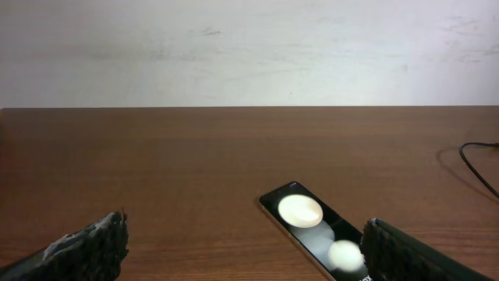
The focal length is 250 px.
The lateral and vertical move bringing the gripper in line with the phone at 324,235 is 8.9 cm right and 15.9 cm down.
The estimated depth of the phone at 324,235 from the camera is 29.9 cm.
